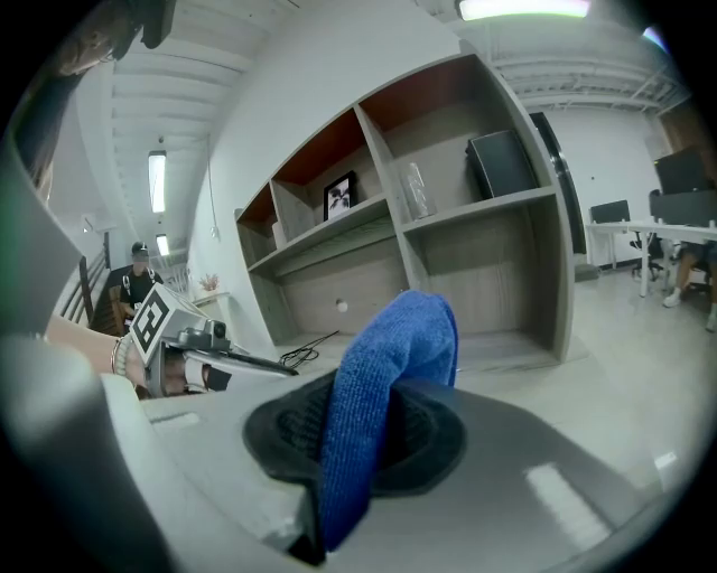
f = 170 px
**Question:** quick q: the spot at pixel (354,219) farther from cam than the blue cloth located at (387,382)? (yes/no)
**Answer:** yes

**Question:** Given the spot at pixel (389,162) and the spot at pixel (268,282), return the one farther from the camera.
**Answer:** spot at pixel (268,282)

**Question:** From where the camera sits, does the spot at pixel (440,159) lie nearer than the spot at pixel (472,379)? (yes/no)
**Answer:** no

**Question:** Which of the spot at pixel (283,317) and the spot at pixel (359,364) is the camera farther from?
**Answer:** spot at pixel (283,317)

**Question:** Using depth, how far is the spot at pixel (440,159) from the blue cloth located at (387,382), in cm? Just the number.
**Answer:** 43.9

